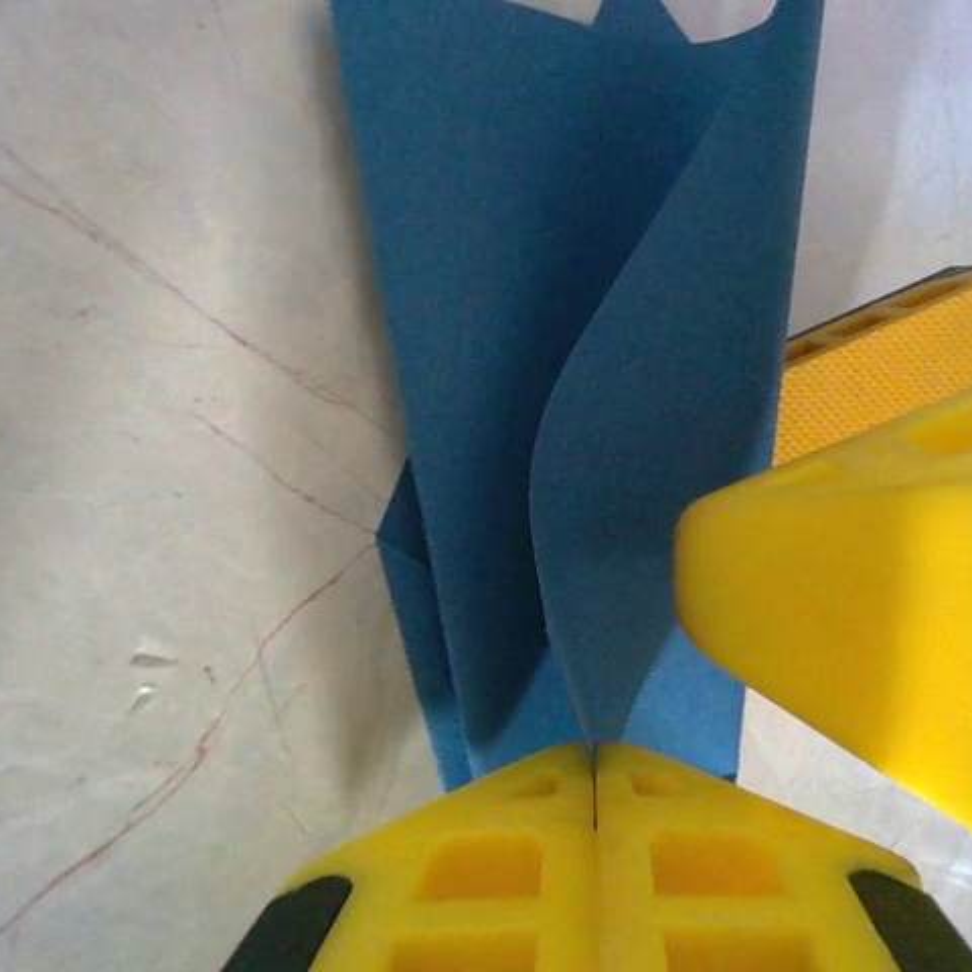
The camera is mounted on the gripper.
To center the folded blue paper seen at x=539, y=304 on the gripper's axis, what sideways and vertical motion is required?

Left 6 millimetres; up 51 millimetres.

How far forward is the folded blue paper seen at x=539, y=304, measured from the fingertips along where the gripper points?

Approximately 25 millimetres.

